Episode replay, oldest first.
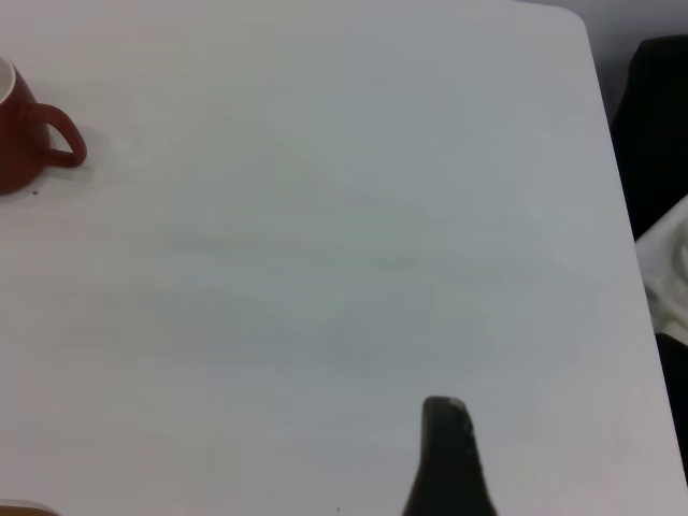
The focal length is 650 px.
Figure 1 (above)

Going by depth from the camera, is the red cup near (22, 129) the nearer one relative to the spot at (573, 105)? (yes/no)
Yes.
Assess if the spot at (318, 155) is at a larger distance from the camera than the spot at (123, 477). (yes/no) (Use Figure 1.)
Yes.
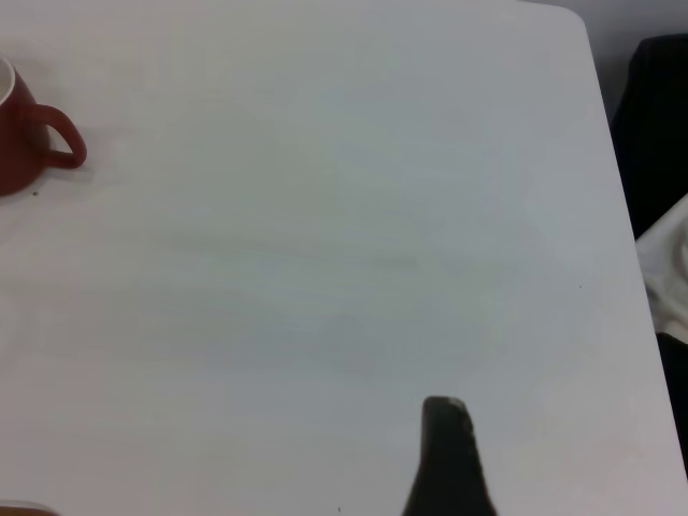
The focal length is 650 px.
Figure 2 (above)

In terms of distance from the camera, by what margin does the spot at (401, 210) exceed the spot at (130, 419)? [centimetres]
10.9cm.
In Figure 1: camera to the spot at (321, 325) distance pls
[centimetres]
48.9cm.
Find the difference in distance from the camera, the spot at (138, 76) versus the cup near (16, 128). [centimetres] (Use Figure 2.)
10.8cm.
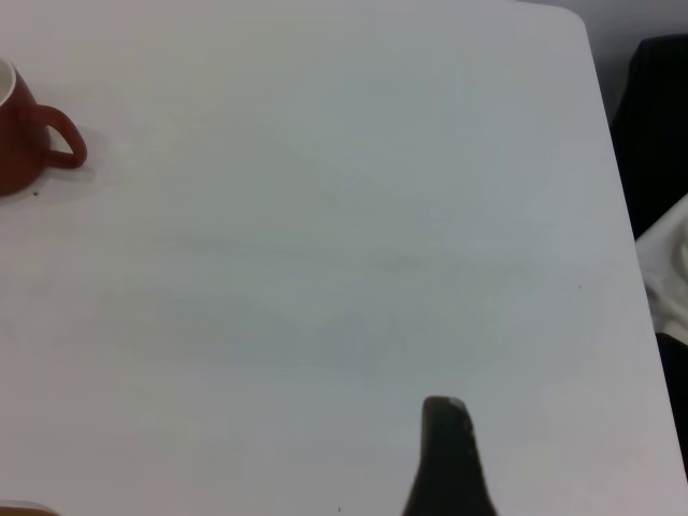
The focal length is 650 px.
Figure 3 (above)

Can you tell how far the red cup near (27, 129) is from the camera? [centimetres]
49.6cm.
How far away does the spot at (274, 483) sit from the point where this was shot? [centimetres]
42.9cm.
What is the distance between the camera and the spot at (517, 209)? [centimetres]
56.3cm.
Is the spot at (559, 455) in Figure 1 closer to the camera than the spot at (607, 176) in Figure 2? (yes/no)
Yes.
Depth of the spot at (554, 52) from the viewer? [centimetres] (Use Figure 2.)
66.6cm.
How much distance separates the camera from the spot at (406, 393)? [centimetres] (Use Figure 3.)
46.9cm.
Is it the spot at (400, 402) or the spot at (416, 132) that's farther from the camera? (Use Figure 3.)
The spot at (416, 132).
